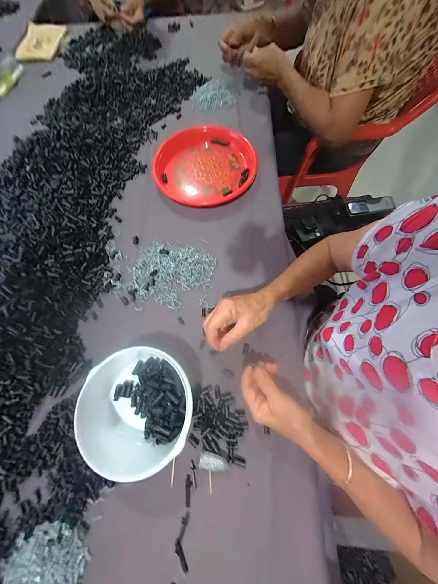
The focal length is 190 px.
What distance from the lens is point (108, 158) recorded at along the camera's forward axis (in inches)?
19.55

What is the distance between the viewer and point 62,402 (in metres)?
0.343

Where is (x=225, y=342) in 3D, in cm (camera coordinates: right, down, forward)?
(1.0, 7.6, 29.3)

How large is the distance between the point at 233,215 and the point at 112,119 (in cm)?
49.4

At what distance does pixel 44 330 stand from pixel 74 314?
52mm

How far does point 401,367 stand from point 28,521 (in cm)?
54.2

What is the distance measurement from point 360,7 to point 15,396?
3.086ft

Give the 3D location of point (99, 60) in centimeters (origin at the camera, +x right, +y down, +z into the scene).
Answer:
(-39.6, -76.3, 64.2)

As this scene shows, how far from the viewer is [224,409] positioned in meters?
0.332

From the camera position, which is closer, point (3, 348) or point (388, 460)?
point (388, 460)

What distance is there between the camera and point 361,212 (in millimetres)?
575

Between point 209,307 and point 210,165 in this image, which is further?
point 210,165

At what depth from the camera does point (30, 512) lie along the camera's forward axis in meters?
0.293

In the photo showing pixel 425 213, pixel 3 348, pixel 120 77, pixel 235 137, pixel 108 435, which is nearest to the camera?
pixel 425 213

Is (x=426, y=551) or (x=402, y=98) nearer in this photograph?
(x=426, y=551)

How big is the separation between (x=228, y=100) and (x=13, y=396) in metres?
0.869

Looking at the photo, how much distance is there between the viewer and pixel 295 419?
0.889 ft

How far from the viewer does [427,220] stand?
0.623ft

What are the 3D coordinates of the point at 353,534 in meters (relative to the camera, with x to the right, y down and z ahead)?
(0.319, 0.577, 0.463)

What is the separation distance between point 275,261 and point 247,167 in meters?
0.266

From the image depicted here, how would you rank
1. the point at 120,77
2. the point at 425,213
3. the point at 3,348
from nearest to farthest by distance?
the point at 425,213 < the point at 3,348 < the point at 120,77

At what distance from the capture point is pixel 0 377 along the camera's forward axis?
0.325m

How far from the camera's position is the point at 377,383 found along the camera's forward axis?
22.8 cm
